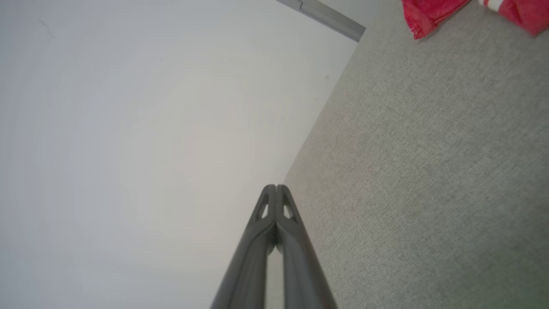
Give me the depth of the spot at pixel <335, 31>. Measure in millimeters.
491
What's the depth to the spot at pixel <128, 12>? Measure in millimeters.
427
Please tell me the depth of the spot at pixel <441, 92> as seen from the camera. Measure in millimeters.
155
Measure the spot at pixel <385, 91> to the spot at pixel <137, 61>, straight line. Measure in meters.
0.508
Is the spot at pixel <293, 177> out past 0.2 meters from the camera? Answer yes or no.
yes
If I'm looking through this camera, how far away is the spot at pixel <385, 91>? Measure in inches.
8.5
